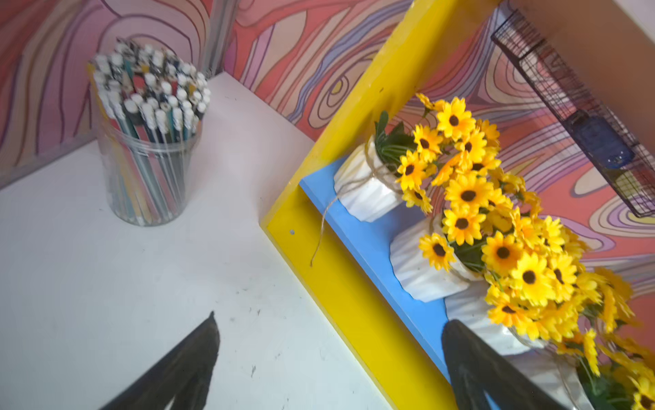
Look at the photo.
How wide is the white ribbed sunflower pot at 367,198, so I know how far to open the claw?
A: 0.069 meters
B: 0.035 meters
A: 0.069 meters
